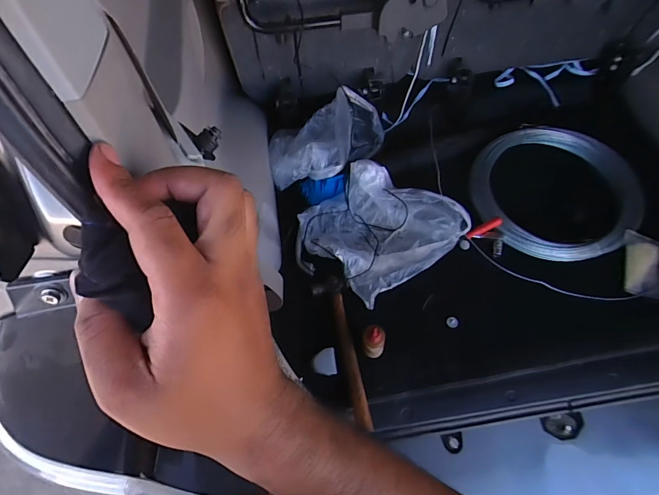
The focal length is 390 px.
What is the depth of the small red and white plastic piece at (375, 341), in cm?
79.3
